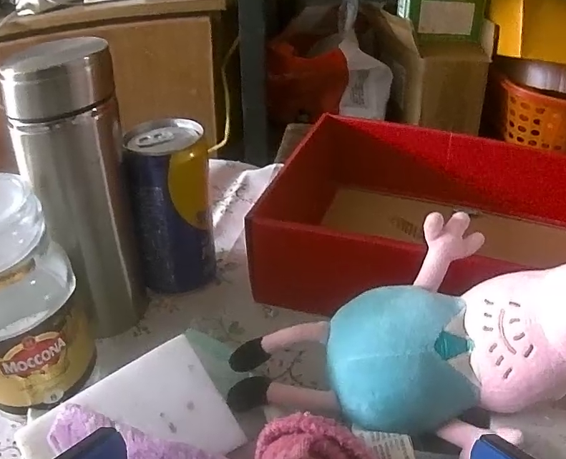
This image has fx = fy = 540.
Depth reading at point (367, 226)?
0.440 m.
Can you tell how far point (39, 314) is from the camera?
0.247 m.
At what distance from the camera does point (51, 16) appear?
0.715 m.
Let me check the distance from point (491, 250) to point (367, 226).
0.104 m.
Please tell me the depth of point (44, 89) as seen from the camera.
0.243 m.
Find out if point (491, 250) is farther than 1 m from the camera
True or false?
False.
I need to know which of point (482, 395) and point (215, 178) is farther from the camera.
Point (215, 178).
